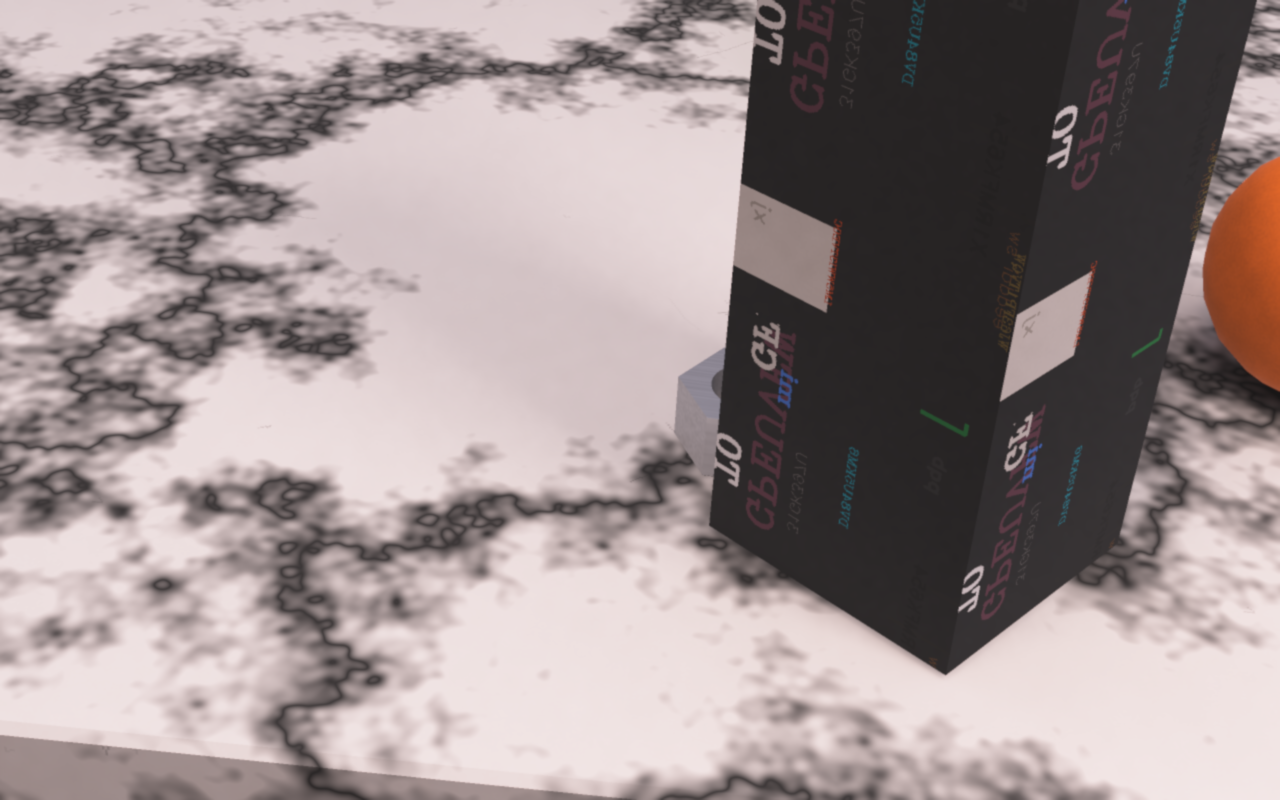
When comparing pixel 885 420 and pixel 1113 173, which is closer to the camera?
pixel 1113 173

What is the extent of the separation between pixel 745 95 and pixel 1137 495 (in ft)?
0.792

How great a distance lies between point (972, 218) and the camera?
0.318m

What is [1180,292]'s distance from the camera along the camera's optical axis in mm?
370

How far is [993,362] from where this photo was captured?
32.7 centimetres

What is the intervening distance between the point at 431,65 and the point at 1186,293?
27.1 centimetres

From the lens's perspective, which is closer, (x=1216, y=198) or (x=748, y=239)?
(x=748, y=239)

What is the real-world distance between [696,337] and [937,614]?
0.451ft

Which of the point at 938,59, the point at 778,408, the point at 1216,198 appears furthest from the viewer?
the point at 1216,198

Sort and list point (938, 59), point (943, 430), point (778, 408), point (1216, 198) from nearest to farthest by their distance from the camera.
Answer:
point (938, 59) < point (943, 430) < point (778, 408) < point (1216, 198)

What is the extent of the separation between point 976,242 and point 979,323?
0.052 feet

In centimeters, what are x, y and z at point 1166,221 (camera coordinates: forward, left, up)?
(34.9, -10.5, 3.6)

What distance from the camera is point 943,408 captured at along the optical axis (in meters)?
0.340

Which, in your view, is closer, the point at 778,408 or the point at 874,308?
the point at 874,308

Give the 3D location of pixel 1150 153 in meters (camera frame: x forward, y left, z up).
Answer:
(0.330, -0.096, 0.046)

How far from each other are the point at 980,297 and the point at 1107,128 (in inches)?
1.48

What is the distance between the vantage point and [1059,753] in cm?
35.2

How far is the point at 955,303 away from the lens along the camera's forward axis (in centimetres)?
32.8

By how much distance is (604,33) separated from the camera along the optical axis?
65.2 cm

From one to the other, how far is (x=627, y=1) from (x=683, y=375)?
11.51 inches

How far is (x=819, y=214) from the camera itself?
1.131 ft

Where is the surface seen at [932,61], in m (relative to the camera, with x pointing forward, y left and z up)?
(0.311, -0.052, 0.060)

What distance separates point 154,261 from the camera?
49.6 cm
